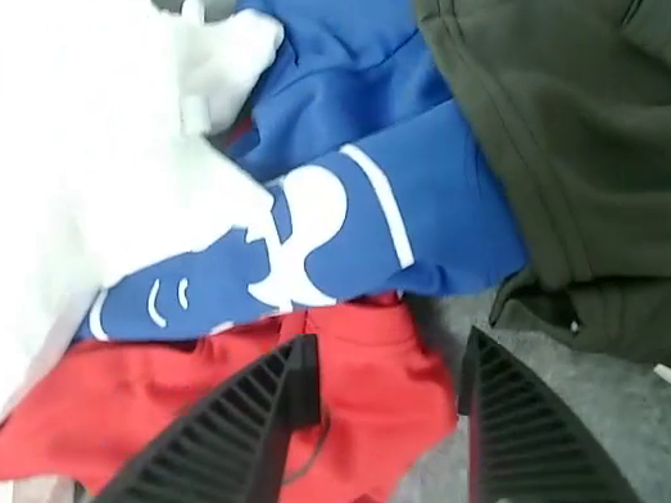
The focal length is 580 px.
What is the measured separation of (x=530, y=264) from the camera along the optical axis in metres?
0.214

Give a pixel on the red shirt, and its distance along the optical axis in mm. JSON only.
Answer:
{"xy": [137, 398], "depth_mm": 228}

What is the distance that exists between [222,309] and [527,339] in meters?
0.134

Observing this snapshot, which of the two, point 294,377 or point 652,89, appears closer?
point 294,377

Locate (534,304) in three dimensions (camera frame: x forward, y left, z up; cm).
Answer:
(22.7, -7.9, -2.1)

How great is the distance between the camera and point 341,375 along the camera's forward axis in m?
0.232

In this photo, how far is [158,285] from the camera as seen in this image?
0.787 feet

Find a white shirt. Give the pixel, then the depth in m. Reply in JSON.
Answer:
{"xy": [60, 150], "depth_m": 0.228}

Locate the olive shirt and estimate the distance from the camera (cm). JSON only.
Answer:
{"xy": [611, 136], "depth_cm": 23.0}

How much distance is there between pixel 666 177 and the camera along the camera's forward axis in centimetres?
22.9

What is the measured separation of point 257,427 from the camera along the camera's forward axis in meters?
0.101

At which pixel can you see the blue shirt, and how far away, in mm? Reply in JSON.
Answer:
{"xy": [367, 189], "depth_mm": 216}

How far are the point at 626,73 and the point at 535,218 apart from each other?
0.333ft

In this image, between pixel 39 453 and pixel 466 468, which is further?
pixel 466 468

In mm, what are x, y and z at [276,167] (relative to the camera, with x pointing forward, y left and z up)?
(240, 24, 35)

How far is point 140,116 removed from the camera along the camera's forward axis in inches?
8.77

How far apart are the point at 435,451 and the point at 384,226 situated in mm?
114

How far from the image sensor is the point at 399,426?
239mm

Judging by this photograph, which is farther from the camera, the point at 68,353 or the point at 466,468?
the point at 466,468

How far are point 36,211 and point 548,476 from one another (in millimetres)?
202

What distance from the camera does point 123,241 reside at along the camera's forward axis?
0.227 meters
